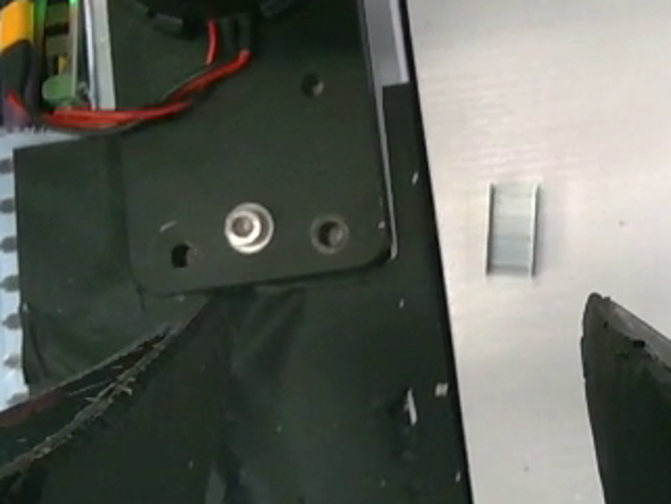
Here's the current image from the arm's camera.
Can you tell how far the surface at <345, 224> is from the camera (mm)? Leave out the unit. 216
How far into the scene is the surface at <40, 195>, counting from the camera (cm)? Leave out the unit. 24
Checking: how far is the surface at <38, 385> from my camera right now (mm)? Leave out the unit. 235
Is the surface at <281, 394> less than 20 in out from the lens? yes
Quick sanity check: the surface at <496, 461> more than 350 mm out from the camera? no
